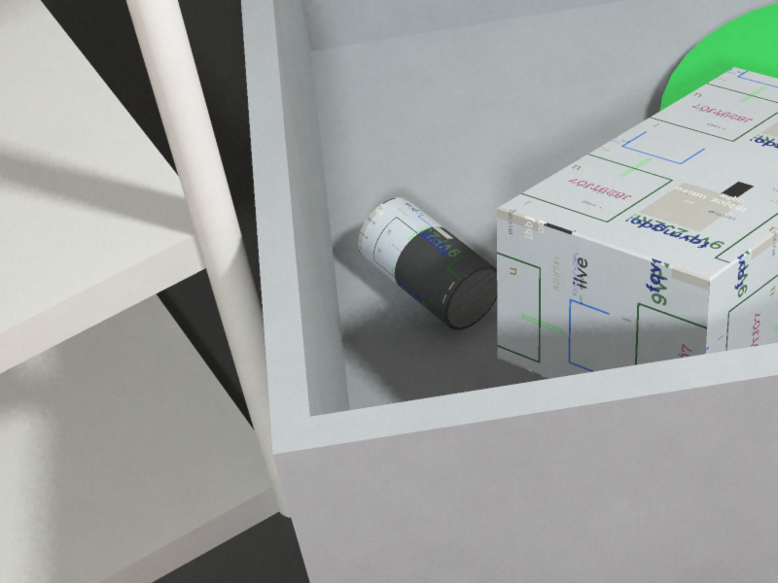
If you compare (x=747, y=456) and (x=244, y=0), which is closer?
(x=747, y=456)

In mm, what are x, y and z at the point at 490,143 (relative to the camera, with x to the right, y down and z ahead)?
(49, -72, 895)

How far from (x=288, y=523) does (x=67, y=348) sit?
13.6 centimetres

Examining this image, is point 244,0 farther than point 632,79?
No

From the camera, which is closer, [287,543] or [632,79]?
[287,543]

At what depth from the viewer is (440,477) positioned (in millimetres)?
591

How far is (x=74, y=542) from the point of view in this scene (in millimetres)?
752

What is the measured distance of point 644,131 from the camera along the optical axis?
74.2 centimetres

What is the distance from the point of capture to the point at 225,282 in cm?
66.0

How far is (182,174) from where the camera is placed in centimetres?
62.2

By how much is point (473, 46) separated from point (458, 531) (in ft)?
1.28

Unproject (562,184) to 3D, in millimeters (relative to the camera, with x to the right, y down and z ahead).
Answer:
(66, -41, 703)

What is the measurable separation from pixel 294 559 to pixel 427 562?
0.458ft

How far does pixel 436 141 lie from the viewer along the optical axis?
90.1 centimetres

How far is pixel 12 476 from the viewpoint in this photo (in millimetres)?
779

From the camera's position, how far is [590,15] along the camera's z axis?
3.113 feet

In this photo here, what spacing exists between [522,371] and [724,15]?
0.816 feet
